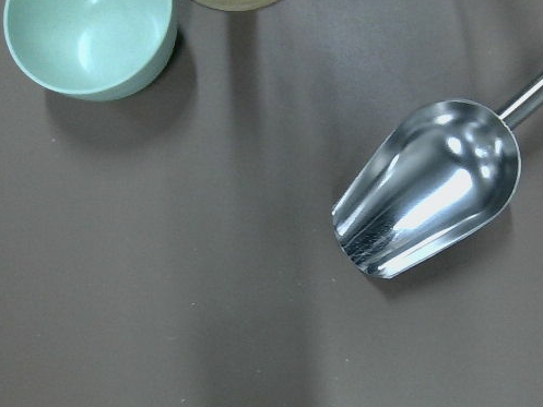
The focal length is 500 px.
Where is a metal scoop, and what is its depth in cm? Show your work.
Pixel: (444, 175)
Endpoints: (436, 102), (516, 182)
Apparent size = sqrt((516 - 436)^2 + (182 - 102)^2) = 113 px
Physical size: about 8.1 cm
Depth = focal length * physical size / apparent size = 500 * 8.1 / 113 = 35.8 cm
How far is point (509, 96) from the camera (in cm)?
40.3
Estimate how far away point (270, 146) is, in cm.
41.6
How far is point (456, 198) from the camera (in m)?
0.37
